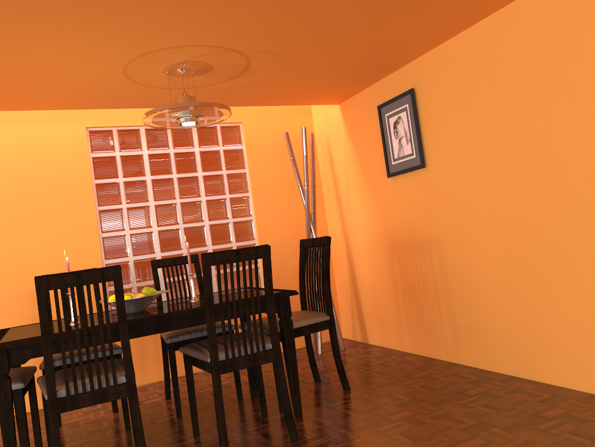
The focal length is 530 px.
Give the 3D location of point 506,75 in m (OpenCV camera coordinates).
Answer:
(0.96, -0.68, 2.42)

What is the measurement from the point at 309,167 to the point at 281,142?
0.97 ft

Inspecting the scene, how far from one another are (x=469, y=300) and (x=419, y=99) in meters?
1.14

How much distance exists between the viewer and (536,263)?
2.39 m

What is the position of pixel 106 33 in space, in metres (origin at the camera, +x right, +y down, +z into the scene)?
(-0.76, -0.75, 2.10)

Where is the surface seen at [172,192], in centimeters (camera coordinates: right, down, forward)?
(-86, -22, 367)

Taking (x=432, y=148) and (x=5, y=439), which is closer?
(x=5, y=439)

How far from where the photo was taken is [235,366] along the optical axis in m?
2.08

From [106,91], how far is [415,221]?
1873 millimetres

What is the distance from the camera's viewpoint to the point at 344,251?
12.9 ft

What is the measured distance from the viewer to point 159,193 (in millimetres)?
3638

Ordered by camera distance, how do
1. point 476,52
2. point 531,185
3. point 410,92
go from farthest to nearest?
point 410,92, point 476,52, point 531,185

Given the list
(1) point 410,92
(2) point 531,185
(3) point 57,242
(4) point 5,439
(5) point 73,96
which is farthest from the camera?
(3) point 57,242

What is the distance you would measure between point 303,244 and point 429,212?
74 centimetres

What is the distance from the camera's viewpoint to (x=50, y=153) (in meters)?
3.35

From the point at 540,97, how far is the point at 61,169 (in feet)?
9.11

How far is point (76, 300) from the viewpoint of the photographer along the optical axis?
3.35 meters

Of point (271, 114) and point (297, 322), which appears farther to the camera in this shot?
point (271, 114)

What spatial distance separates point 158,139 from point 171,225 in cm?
60

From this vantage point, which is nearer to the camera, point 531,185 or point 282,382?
point 282,382

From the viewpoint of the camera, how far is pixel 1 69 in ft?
7.60

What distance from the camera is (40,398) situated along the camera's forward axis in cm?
322

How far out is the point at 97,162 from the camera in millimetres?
3485
